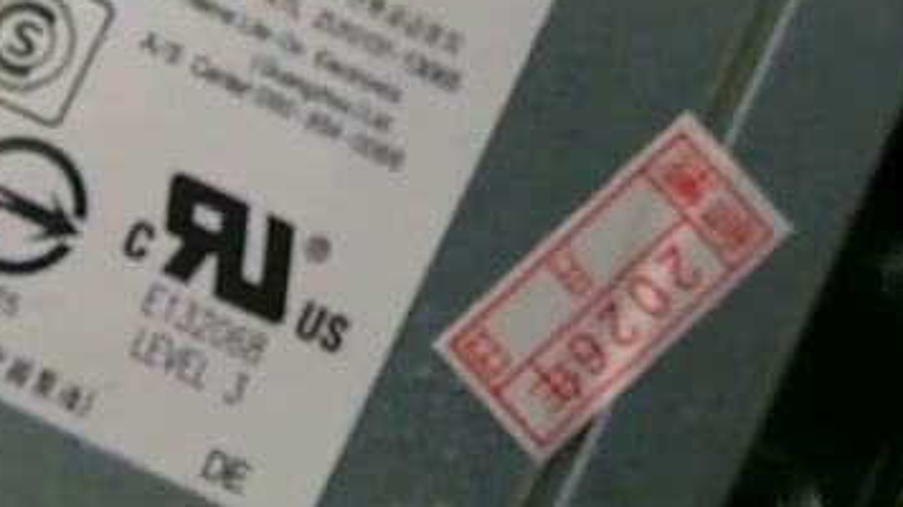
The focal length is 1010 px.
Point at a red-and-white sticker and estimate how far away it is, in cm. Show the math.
Position in the image: (673, 234)
Endpoints: (487, 404), (742, 172)
Size in the image = √((742 − 487)² + (404 − 172)²) = 345 px
Real size ≈ 1.5 cm
Depth = focal length × real size / size in the image = 1010 × 1.5 / 345 = 4.4 cm
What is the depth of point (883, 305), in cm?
19.9
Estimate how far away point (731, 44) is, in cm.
4.4
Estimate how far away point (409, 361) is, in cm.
4.3
